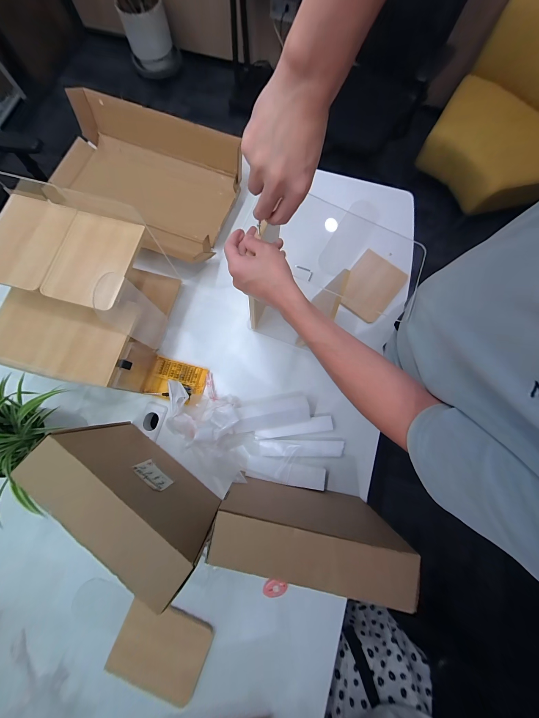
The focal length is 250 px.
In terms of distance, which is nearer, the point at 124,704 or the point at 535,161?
the point at 124,704

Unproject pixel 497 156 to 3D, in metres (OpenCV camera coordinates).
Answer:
(1.223, -1.089, 1.343)

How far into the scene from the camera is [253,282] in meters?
0.35

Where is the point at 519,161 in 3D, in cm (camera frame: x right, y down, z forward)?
(131.2, -103.4, 131.2)

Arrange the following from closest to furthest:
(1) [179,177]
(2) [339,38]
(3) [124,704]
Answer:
(2) [339,38] → (3) [124,704] → (1) [179,177]

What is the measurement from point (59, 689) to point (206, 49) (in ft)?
10.40

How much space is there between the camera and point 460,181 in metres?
1.47

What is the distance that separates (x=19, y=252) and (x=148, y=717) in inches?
38.91

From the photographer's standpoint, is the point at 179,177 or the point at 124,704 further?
the point at 179,177

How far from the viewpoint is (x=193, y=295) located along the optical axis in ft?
2.52

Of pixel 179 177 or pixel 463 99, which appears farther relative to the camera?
pixel 463 99

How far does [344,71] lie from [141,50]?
8.217ft

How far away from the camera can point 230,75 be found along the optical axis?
6.259 ft

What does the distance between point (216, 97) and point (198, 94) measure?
0.475ft

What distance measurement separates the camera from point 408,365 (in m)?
0.41

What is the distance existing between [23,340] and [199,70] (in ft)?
8.03

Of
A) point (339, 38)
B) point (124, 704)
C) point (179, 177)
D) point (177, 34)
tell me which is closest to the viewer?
point (339, 38)

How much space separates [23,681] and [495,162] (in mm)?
2595

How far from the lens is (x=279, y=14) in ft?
4.86

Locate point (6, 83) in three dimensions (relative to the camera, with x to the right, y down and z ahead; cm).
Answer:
(-172.1, -180.9, 164.0)

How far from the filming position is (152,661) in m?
0.49

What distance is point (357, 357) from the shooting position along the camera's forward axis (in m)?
0.34

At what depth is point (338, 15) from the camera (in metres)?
0.20
